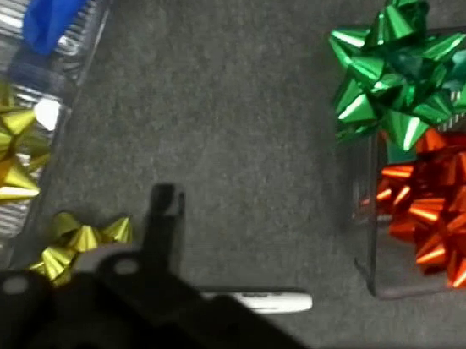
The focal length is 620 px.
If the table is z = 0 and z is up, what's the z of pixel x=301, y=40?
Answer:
0.0 cm
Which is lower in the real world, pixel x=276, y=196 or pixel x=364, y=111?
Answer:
Pixel x=276, y=196
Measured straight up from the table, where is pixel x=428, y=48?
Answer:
7.2 cm
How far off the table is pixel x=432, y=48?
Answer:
7.2 cm
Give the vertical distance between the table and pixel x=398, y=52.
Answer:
7.1 cm
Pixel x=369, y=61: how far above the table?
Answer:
7.5 cm
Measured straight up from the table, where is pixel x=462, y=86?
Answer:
7.4 cm
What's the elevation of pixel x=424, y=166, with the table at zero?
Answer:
5.5 cm
